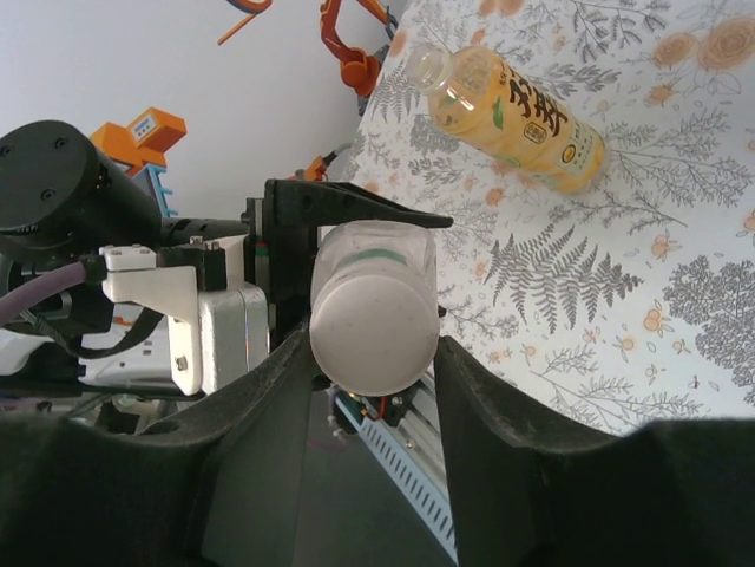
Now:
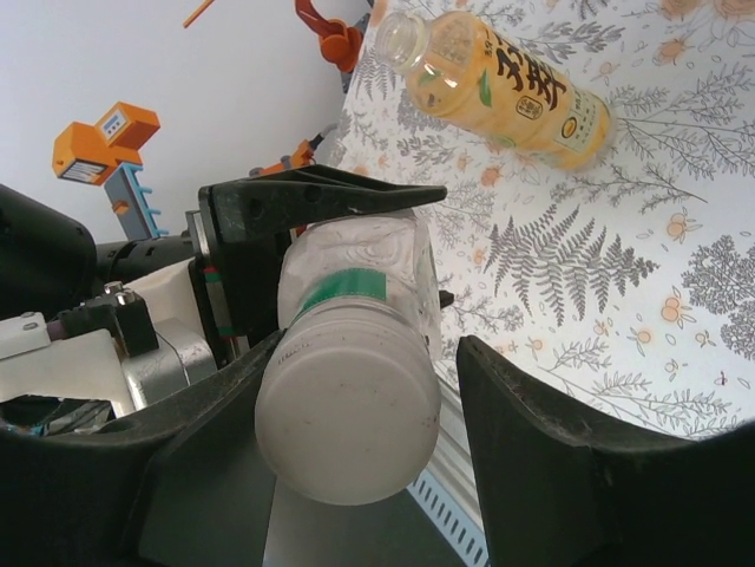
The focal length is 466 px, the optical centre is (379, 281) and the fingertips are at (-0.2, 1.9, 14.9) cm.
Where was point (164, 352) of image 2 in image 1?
[231, 292]
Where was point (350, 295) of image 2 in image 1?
[381, 257]
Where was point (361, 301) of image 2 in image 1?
[389, 260]
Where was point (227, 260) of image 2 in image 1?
[277, 239]
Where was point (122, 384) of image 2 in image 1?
[195, 310]
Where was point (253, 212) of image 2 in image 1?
[304, 205]
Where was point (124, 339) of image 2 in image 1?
[204, 277]
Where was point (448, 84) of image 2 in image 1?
[466, 107]
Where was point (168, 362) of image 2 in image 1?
[234, 298]
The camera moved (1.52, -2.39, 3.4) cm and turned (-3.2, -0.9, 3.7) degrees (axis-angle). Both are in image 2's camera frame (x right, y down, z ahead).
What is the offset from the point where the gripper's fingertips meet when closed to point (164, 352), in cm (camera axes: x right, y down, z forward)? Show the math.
In image 1: (231, 292)
Lens distortion: small
With the camera's turn undone = (231, 292) rotated by (3.2, 0.9, -3.7) degrees = (239, 275)
Shift in y = 275 − 352 = -77 px
Pixels from centre = 275 − 281 = -6 px
Depth = (focal length × move down − pixels from centre × move ahead) ÷ shift = (466 × (-2.39) − (-6) × 3.4) ÷ (-77) = (-1113.74 − (-20.4)) ÷ (-77) = -1093.34 ÷ (-77) = 14.2 cm
Right of the camera = (x − centre x) × depth ÷ focal length = (164 − 379) × 14.2 ÷ 466 = -6.6 cm
Down from the camera = (y − centre y) × depth ÷ focal length = (352 − 281) × 14.2 ÷ 466 = 2.2 cm
From the fingertips = (right, down, depth) − fingertips = (-6.6, 2.2, 14.2) − (-0.2, 1.9, 14.9) = (-6.4, 0.3, -0.7) cm
Is that point where the fingertips would close? no
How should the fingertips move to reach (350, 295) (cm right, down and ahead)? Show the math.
In image 1: (381, 257)
Lens distortion: small
With the camera's turn undone = (381, 257) rotated by (3.2, 0.9, -3.7) degrees = (386, 230)
Shift in y = 230 − 295 = -65 px
Pixels from centre = 230 − 281 = -51 px
Depth = (focal length × move down − pixels from centre × move ahead) ÷ shift = (466 × (-2.39) − (-51) × 3.4) ÷ (-65) = (-1113.74 − (-173.4)) ÷ (-65) = -940.34 ÷ (-65) = 14.5 cm
Right of the camera = (x − centre x) × depth ÷ focal length = (350 − 379) × 14.5 ÷ 466 = -0.9 cm
Down from the camera = (y − centre y) × depth ÷ focal length = (295 − 281) × 14.5 ÷ 466 = 0.4 cm
From the fingertips = (right, down, depth) − fingertips = (-0.9, 0.4, 14.5) − (-0.2, 1.9, 14.9) = (-0.7, -1.5, -0.4) cm
Is that point where the fingertips would close? maybe
